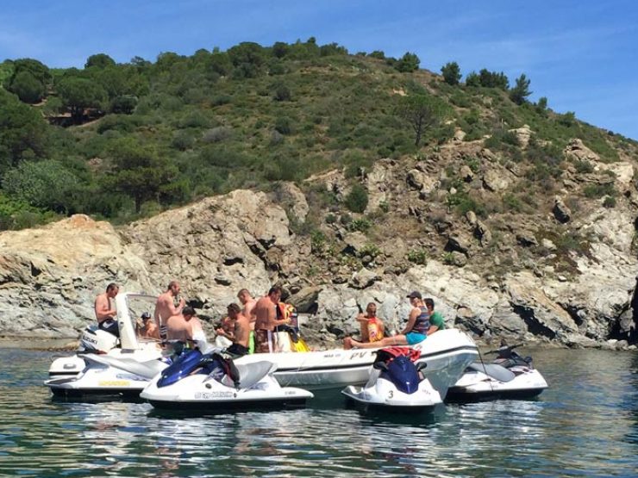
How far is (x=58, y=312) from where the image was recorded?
37.4m

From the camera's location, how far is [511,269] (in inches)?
1754

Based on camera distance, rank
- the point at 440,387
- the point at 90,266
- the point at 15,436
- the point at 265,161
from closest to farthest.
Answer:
1. the point at 15,436
2. the point at 440,387
3. the point at 90,266
4. the point at 265,161

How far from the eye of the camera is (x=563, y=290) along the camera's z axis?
43.1 metres

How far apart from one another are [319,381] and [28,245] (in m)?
25.4

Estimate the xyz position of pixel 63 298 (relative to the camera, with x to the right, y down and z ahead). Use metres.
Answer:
(-11.18, 2.60, 37.75)

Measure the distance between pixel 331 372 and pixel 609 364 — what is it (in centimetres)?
1600

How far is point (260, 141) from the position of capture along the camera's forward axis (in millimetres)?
67352

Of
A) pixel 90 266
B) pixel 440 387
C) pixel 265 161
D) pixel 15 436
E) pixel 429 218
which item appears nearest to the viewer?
pixel 15 436

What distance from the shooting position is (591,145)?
6806 centimetres

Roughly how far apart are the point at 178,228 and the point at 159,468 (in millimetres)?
34623

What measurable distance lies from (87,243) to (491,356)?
19438mm

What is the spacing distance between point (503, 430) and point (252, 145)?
5341cm

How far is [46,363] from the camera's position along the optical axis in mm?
24548

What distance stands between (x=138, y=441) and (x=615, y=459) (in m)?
6.69

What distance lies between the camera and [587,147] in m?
61.5

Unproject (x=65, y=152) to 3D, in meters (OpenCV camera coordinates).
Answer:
(-19.32, -6.56, 65.70)

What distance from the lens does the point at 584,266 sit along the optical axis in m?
45.5

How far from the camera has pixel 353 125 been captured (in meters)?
69.3

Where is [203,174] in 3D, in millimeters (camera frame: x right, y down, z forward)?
(-7539, -4204, 56342)

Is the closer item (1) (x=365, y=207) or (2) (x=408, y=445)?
(2) (x=408, y=445)

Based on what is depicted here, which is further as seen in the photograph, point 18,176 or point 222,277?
point 18,176

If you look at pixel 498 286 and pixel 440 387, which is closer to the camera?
pixel 440 387
